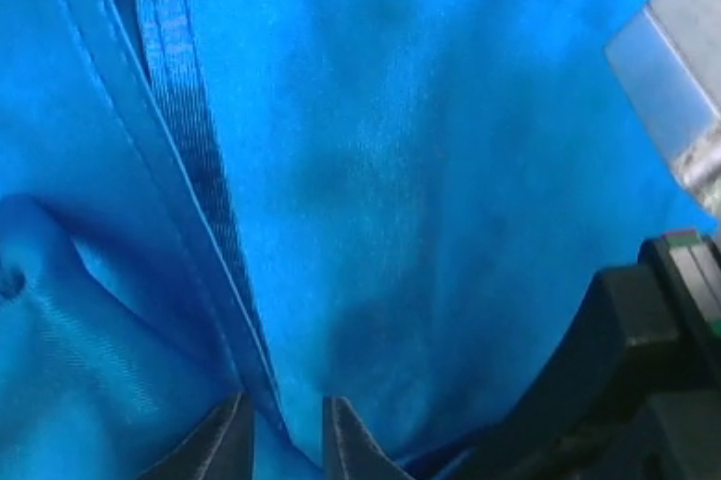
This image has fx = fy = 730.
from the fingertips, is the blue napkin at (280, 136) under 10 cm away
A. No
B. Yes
B
